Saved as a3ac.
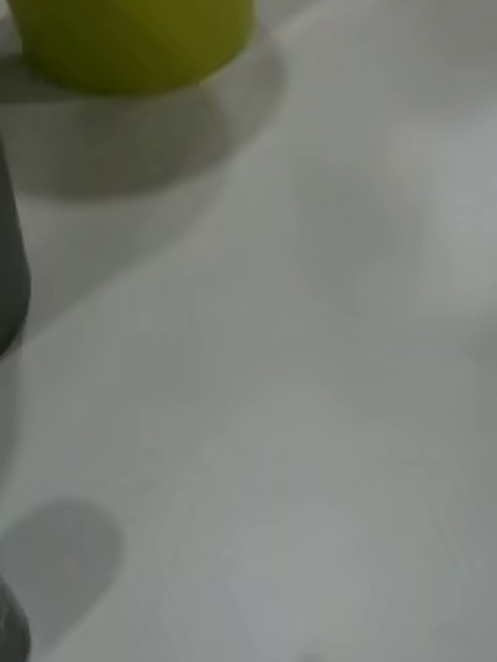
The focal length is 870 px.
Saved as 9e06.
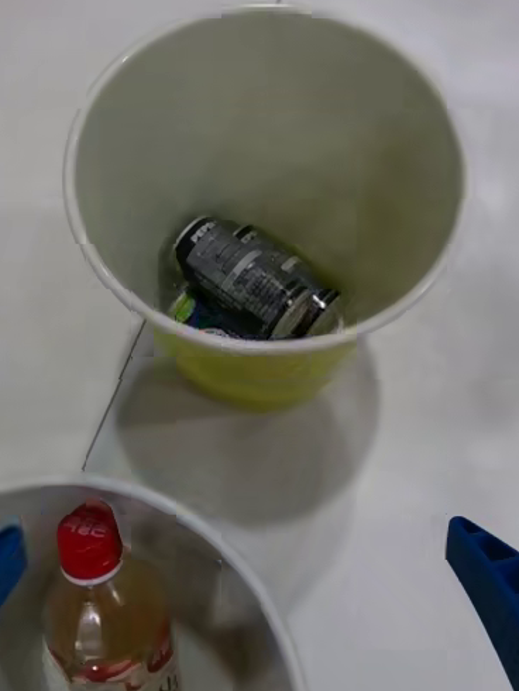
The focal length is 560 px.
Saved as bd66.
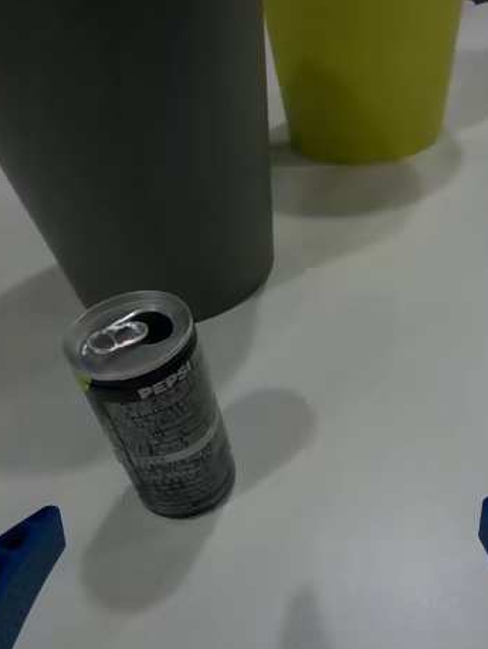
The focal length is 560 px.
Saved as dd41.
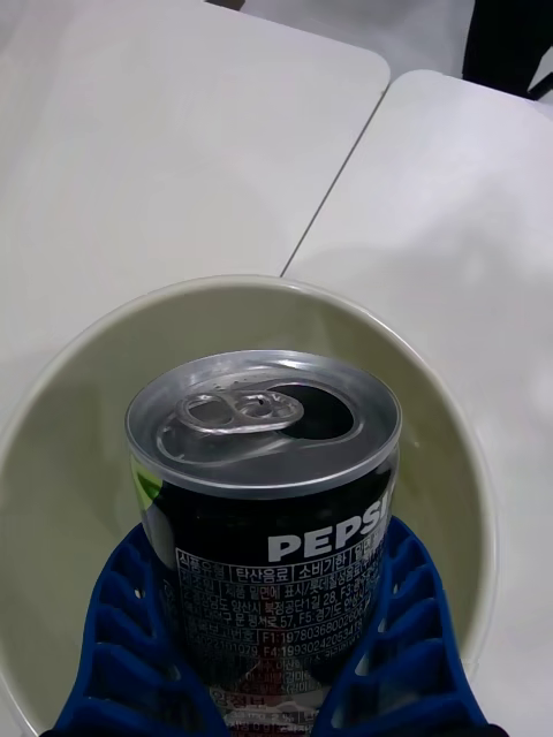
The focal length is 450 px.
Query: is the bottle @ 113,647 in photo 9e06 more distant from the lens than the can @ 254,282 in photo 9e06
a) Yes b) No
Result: b
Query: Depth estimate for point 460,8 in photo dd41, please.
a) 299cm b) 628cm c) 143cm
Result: c
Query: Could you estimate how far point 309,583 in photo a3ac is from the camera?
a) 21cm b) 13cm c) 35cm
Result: c
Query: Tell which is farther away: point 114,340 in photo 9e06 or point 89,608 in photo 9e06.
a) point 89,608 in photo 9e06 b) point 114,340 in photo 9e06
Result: b
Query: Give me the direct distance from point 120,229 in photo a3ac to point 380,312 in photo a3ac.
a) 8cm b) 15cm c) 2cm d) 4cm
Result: b
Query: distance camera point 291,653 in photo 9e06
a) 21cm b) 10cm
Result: a
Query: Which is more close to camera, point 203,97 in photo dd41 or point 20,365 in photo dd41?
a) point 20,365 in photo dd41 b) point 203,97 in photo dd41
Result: a
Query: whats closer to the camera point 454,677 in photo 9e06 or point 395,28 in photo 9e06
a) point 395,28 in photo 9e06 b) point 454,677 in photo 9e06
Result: b
